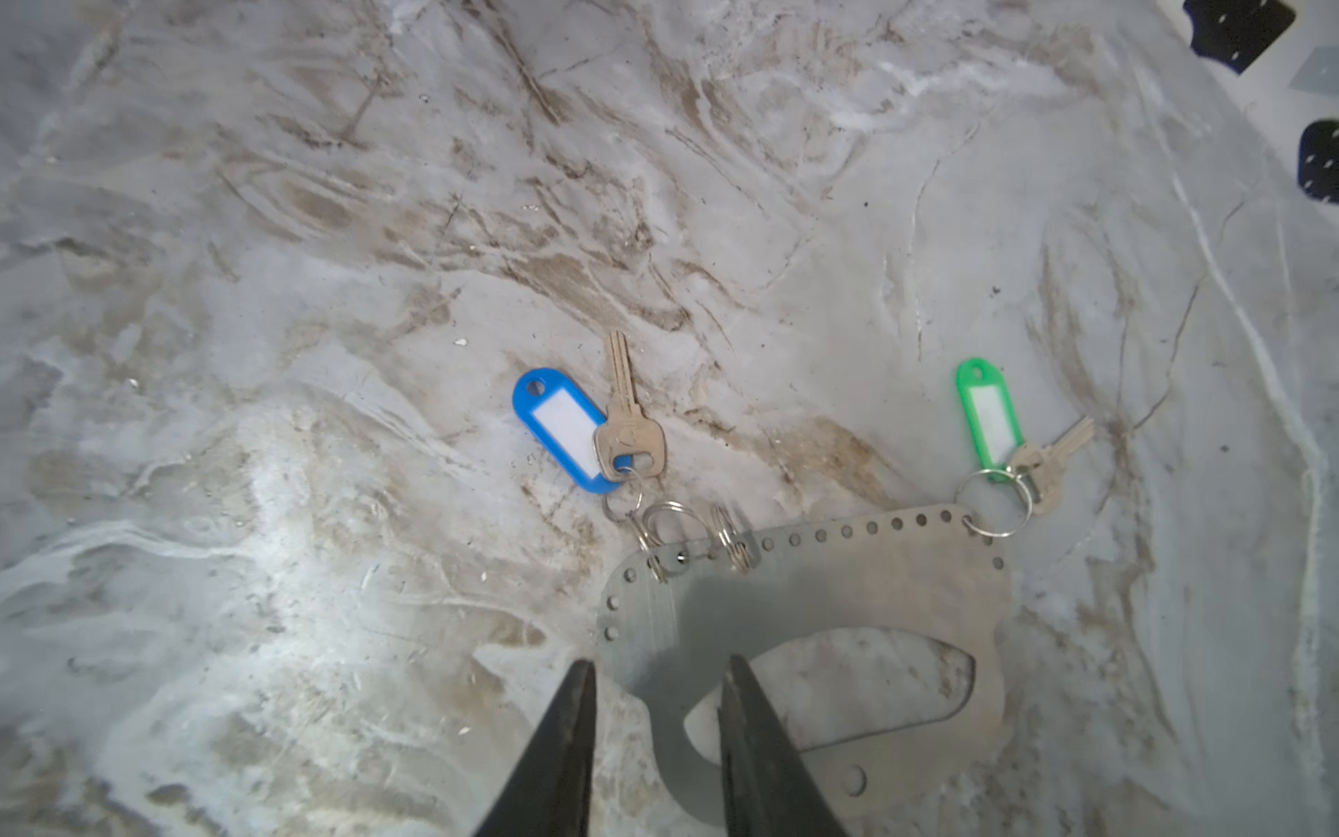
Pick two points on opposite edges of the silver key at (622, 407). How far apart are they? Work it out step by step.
Physical size ≈ 4.2 cm
Opposite edges: (608, 337), (632, 454)
Apparent size = √((632 - 608)² + (454 - 337)²) = 119 px
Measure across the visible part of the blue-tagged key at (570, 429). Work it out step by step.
Physical size ≈ 2.1 cm
Opposite edges: (548, 450), (596, 408)
Apparent size = √((596 - 548)² + (450 - 408)²) = 64 px
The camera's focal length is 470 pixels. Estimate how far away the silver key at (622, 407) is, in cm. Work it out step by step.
Depth = focal length × physical size / apparent size = 470 × 4.2 / 119 = 16.6 cm
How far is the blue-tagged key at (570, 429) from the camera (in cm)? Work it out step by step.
Depth = focal length × physical size / apparent size = 470 × 2.1 / 64 = 15.4 cm
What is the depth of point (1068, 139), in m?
0.24
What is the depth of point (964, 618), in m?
0.17
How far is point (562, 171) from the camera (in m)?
0.19
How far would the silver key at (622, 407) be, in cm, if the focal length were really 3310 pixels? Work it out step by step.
Depth = focal length × physical size / apparent size = 3310 × 4.2 / 119 = 116.8 cm
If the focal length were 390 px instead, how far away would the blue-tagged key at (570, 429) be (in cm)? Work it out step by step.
Depth = focal length × physical size / apparent size = 390 × 2.1 / 64 = 12.8 cm
